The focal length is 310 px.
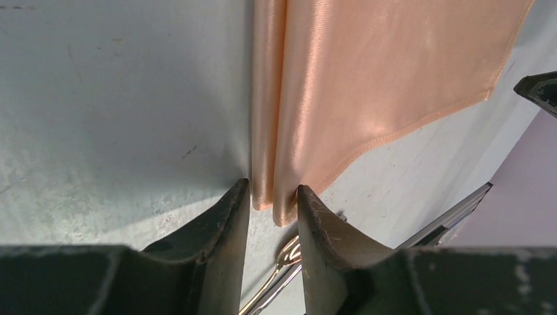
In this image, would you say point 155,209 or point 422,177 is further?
point 422,177

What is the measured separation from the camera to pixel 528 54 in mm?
326

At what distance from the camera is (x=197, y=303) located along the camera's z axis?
56 millimetres

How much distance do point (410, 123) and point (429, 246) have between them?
0.397 metres

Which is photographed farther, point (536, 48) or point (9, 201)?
point (536, 48)

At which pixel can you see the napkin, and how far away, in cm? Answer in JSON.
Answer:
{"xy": [373, 65], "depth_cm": 16.3}

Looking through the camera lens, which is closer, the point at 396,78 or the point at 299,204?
the point at 299,204

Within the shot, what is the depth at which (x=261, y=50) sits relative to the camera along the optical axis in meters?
0.112

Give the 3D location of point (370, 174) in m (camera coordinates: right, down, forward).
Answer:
(0.072, 0.014, 0.245)

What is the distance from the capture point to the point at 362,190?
25.2 cm

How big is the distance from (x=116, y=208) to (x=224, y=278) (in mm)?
62

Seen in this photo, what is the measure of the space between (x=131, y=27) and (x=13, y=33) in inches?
1.02

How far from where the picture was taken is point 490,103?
33.9 cm

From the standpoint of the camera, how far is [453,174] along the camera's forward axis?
0.414 m

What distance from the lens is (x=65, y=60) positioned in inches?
3.12

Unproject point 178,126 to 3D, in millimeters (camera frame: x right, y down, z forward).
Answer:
(-36, -11, 111)

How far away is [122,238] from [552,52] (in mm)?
504

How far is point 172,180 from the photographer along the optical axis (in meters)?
0.123
